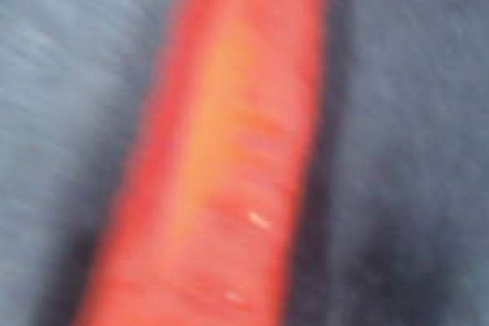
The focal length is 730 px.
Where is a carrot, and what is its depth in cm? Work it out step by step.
Pixel: (181, 305)
Opposite edges: (99, 251), (289, 288)
Size in the image = sqrt((289 - 99)^2 + (288 - 251)^2) = 194 px
Physical size ≈ 3.4 cm
Distance = focal length * physical size / size in the image = 730 * 3.4 / 194 = 12.8 cm
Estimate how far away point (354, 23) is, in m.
0.14
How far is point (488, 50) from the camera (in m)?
0.14
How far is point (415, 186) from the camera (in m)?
0.14
